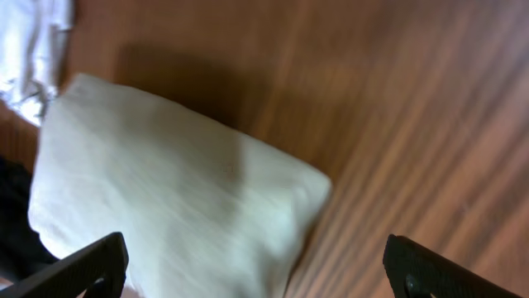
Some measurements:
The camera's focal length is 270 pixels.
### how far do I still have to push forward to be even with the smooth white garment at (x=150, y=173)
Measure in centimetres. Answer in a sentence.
Along where the gripper points, the separation between its tips and the smooth white garment at (x=150, y=173) is 5.0 cm.

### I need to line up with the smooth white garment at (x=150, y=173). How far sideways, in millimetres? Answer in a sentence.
To be in line with the smooth white garment at (x=150, y=173), the fingertips should slide 59 mm to the left.

